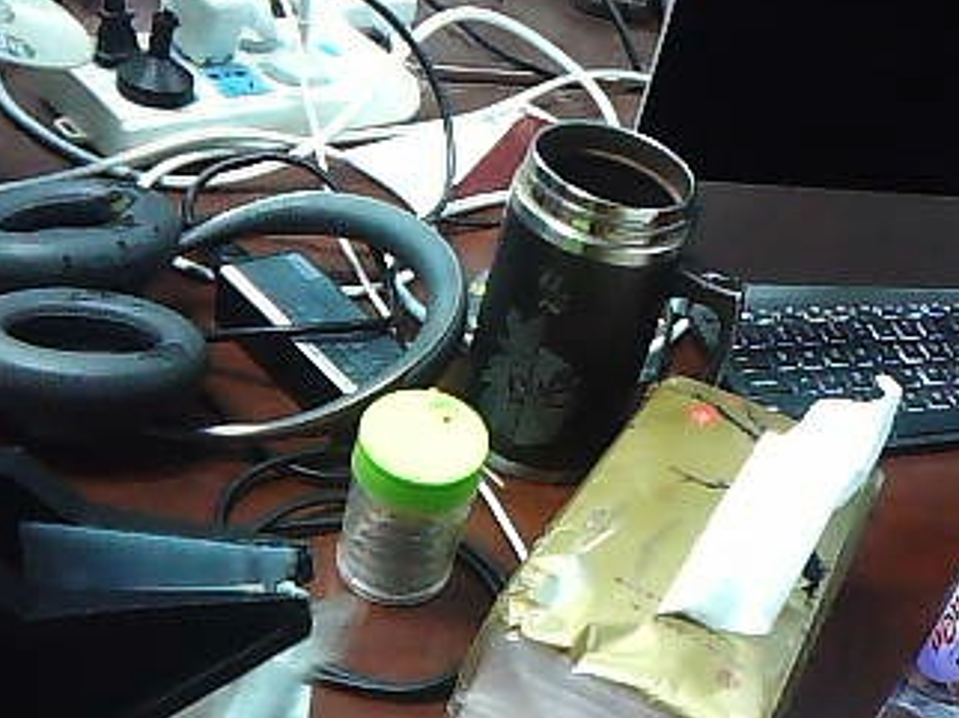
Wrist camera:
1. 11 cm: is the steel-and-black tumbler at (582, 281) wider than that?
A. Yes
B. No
B.
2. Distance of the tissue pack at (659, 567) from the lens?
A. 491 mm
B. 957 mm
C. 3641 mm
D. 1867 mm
A.
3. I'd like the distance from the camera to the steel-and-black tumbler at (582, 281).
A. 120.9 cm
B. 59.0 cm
B.
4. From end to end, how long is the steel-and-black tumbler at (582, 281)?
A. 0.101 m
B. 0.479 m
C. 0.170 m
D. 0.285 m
C.
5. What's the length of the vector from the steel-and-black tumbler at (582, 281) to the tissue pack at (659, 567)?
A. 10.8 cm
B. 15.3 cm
B.
